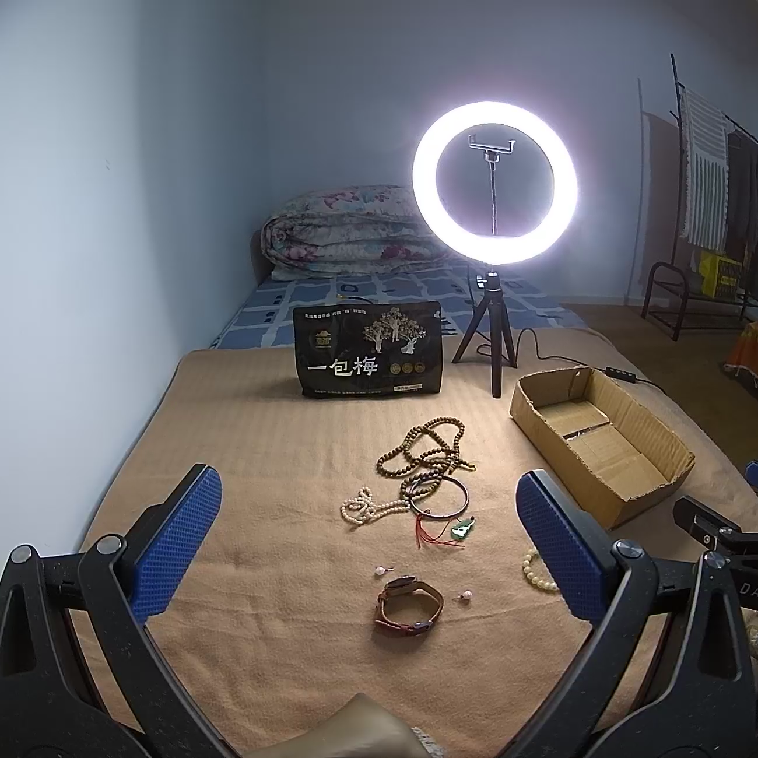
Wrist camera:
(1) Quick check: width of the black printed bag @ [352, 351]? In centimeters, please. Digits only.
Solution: 15.0
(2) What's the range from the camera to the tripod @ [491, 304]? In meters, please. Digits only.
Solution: 0.576
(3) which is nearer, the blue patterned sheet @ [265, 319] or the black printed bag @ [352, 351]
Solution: black printed bag
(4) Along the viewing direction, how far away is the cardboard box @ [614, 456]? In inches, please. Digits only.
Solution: 16.3
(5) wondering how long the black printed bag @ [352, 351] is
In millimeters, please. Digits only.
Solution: 237
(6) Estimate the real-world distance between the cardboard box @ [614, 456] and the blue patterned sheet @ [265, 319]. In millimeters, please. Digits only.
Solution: 889
